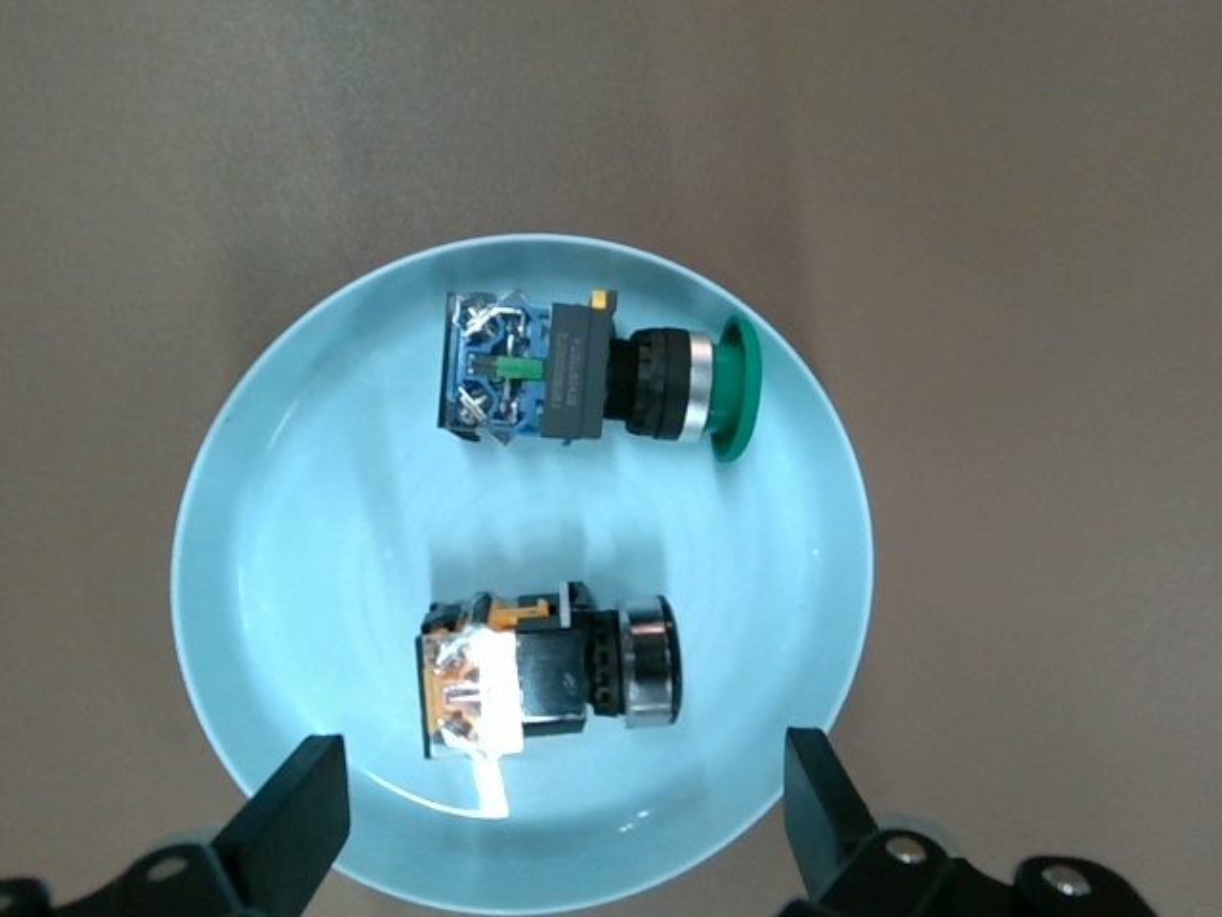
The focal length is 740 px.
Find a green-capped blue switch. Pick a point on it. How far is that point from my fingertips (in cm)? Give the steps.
Where the fingertips would meet: at (570, 746), depth ~ 16.4 cm
Green-capped blue switch: at (592, 369), depth ~ 18.1 cm
Ahead = object depth - fingertip depth = 18.1 - 16.4 = 1.7 cm
Right of the fingertips ~ 0.4 cm
Down from the fingertips ~ -8.6 cm
Total distance = sqrt(ahead**2 + right**2 + down**2) = sqrt(1.7**2 + 0.4**2 + (-8.6)**2) = 8.8 cm
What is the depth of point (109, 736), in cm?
19.9
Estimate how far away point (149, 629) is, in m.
0.198
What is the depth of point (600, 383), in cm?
18.1
